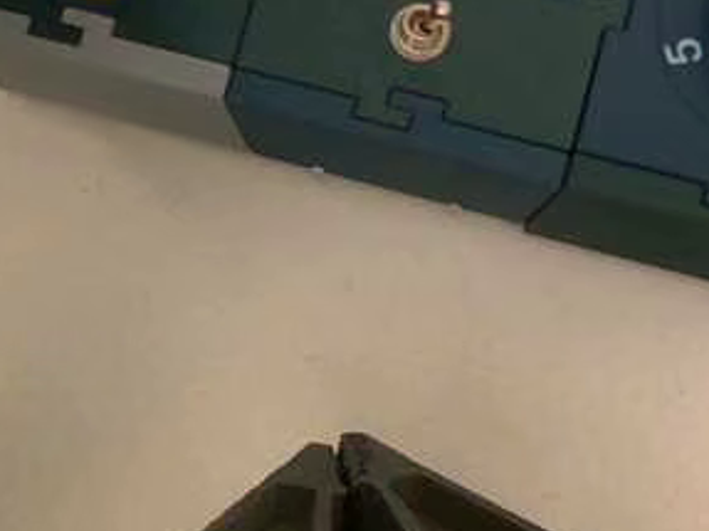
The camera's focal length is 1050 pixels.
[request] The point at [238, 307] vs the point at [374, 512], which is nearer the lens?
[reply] the point at [374, 512]
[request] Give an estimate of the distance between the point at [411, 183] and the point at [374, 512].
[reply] 24.7 cm
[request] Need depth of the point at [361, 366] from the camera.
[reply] 37.9 cm
